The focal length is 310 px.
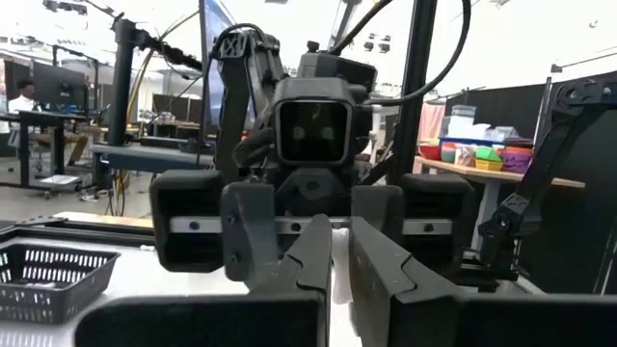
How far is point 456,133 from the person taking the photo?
9.507 ft

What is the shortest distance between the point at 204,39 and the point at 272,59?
607 mm

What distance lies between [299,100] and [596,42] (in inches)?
167.48

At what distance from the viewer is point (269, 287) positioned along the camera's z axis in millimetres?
61

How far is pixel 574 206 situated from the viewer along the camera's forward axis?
216.4 cm

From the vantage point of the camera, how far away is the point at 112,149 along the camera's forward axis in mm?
943

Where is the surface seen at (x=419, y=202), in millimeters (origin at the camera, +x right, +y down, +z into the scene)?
(65, 16, 188)

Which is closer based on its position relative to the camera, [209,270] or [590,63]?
[209,270]

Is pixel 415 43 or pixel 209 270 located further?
pixel 415 43

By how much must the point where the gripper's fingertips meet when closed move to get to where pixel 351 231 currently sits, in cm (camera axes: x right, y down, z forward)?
(0.2, -0.3, -1.8)

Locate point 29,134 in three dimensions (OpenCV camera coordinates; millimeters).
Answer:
(-3164, -471, 3466)

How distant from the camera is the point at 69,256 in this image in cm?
45.0

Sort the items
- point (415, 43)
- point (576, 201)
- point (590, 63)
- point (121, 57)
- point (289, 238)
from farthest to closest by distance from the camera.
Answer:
1. point (590, 63)
2. point (576, 201)
3. point (121, 57)
4. point (415, 43)
5. point (289, 238)

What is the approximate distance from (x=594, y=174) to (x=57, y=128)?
519.7 centimetres

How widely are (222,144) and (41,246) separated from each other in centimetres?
30.4

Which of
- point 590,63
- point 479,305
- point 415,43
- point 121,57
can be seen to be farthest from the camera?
point 590,63

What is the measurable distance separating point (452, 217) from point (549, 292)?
284.0 cm

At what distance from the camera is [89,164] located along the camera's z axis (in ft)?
14.122

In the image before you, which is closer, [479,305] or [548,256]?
[479,305]

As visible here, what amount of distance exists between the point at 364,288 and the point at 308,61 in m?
0.201

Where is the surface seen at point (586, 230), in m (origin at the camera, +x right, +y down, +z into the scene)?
(1.850, 0.366, 2.076)

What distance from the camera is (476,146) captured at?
85.61 inches

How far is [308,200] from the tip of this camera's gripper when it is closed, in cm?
8.3

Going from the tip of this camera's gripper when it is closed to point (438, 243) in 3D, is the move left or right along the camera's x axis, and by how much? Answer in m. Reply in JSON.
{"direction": "right", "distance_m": 0.068}

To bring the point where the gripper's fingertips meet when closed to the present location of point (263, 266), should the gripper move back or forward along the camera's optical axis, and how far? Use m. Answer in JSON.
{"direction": "forward", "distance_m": 0.042}

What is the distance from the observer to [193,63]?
46.48 inches

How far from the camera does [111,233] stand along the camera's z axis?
62.6 centimetres
